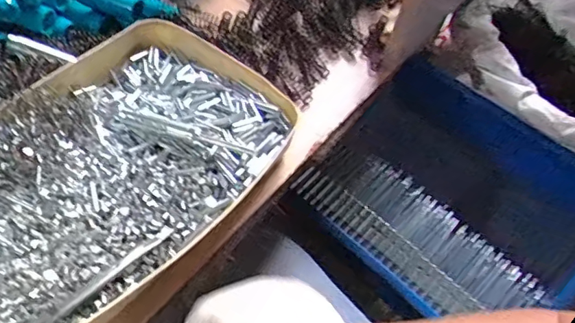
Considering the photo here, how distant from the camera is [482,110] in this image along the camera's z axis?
766 mm

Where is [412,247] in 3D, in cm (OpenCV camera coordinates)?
(17.3, 12.2, 73.3)

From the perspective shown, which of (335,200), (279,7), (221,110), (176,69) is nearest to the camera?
(221,110)

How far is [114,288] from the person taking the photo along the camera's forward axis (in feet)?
1.18

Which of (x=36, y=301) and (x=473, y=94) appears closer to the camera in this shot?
(x=36, y=301)

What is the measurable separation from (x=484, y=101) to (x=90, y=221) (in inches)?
23.32

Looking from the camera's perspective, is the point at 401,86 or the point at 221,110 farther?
the point at 401,86

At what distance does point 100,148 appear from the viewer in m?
0.45

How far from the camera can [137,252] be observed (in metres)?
0.38

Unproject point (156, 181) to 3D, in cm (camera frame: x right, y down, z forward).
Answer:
(-11.5, 1.7, 43.0)

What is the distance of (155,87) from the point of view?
0.53 meters

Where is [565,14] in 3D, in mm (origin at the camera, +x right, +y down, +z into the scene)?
(532, -285, 1051)

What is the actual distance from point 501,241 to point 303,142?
367 mm

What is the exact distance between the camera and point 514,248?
2.401ft

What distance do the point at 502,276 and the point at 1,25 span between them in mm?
699

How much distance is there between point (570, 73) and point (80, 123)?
2.940ft

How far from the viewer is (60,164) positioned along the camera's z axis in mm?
428

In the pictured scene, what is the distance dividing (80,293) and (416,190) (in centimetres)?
54.5

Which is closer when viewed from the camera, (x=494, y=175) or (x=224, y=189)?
(x=224, y=189)

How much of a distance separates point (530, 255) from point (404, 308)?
192 mm

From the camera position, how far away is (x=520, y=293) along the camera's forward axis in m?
0.71

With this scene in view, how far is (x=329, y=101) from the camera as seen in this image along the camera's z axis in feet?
1.93

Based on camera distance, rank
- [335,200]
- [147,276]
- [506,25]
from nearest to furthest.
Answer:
1. [147,276]
2. [335,200]
3. [506,25]
